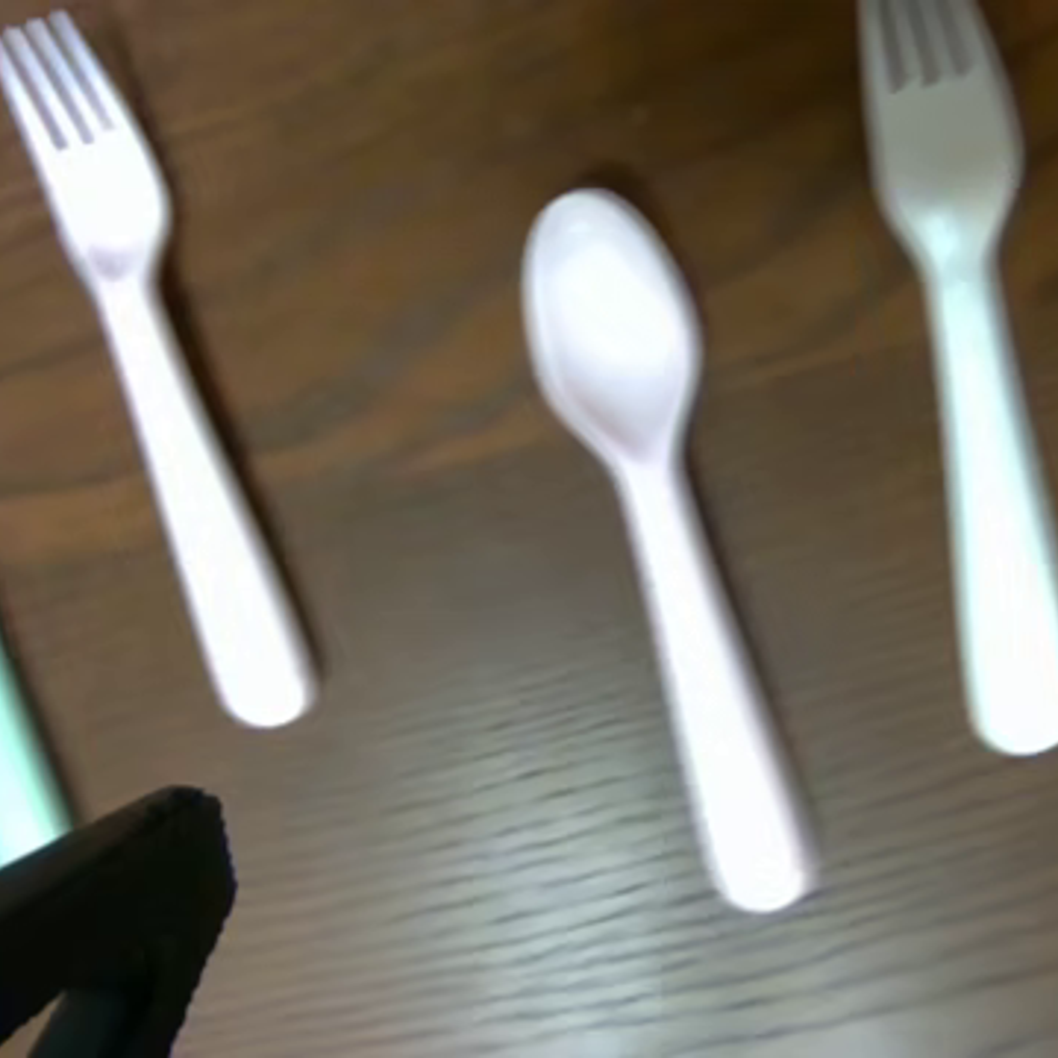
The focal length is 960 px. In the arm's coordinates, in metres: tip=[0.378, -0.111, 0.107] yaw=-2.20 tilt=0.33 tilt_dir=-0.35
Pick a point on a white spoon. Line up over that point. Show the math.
White spoon: at (606, 292)
Going straight down, the gripper lands at: (705, 629)
Error right in the image ≈ -0.022 m
Error up in the image ≈ 0.072 m
Image right, in the arm's axes = (cos(yaw), sin(yaw)) = (cos(-2.20), sin(-2.20)) = (-0.589, -0.808)
Image up, in the arm's axes = (-sin(yaw), cos(yaw)) = (0.808, -0.589)
Move = error right * image right + error up * image up = -0.022 * (-0.589, -0.808) + 0.072 * (0.808, -0.589) = (0.071, -0.025) m
New position = tip + move = (0.378, -0.111) + (0.071, -0.025) = (0.449, -0.136) m
Distance to move = sqrt(0.071^2 + (-0.025)^2) = 0.075 m
Lined up before the move (within 0.02 m)? 0.075 >= 0.02, so no
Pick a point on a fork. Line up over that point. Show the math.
Fork: at (83, 136)
Going straight down, the gripper lands at: (705, 629)
Error right in the image ≈ -0.140 m
Error up in the image ≈ 0.109 m
Image right, in the arm's axes = (cos(yaw), sin(yaw)) = (cos(-2.20), sin(-2.20)) = (-0.589, -0.808)
Image up, in the arm's axes = (-sin(yaw), cos(yaw)) = (0.808, -0.589)
Move = error right * image right + error up * image up = -0.140 * (-0.589, -0.808) + 0.109 * (0.808, -0.589) = (0.171, 0.049) m
New position = tip + move = (0.378, -0.111) + (0.171, 0.049) = (0.549, -0.062) m
Distance to move = sqrt(0.171^2 + 0.049^2) = 0.178 m
Lined up before the move (within 0.02 m)? 0.178 >= 0.02, so no
